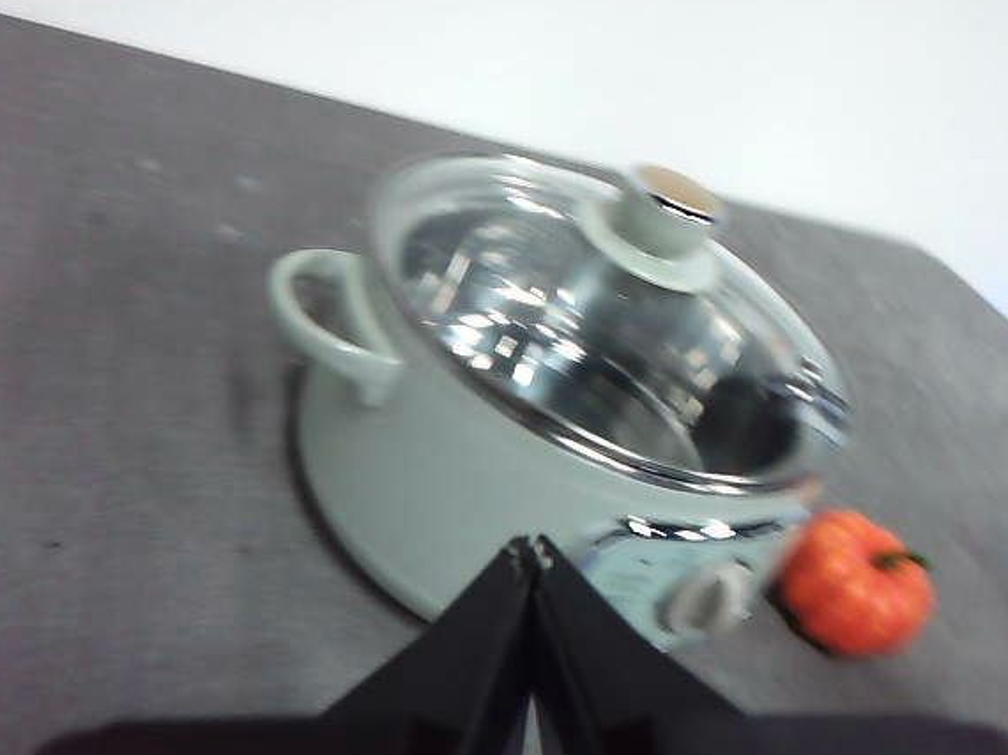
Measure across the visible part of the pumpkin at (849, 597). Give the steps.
True size ≈ 8.1 cm
Edges: (819, 648), (890, 530)
Apparent size = √((890 - 819)² + (648 - 530)²) = 138 px
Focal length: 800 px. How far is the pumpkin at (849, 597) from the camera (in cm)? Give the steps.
Distance from the camera = focal length × true size / apparent size = 800 × 8.1 / 138 = 47.0 cm
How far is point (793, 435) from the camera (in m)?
0.378
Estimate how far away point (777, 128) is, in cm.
97.5
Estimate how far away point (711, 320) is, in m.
0.452
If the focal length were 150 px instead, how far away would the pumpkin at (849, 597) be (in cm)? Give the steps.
Distance from the camera = focal length × true size / apparent size = 150 × 8.1 / 138 = 8.8 cm
